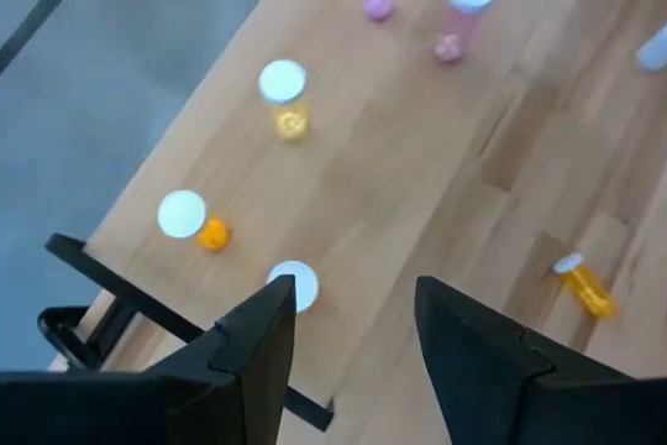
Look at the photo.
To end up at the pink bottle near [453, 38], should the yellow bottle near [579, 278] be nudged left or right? Left
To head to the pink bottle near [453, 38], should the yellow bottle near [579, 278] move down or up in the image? Up
